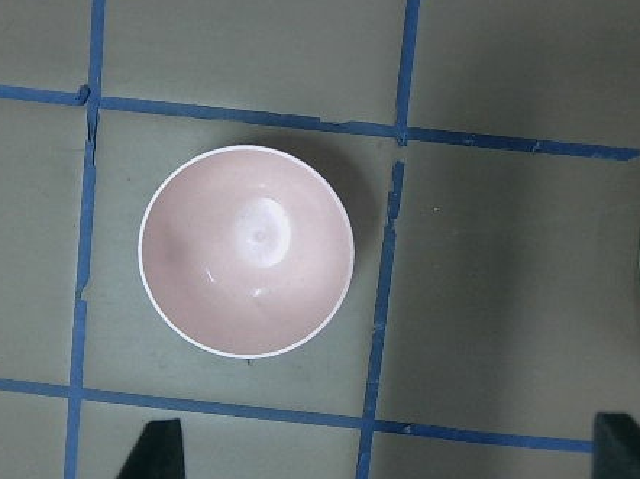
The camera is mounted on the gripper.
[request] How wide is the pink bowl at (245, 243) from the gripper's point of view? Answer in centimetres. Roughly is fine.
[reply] approximately 15cm
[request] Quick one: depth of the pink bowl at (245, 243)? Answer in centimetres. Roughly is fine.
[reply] approximately 52cm
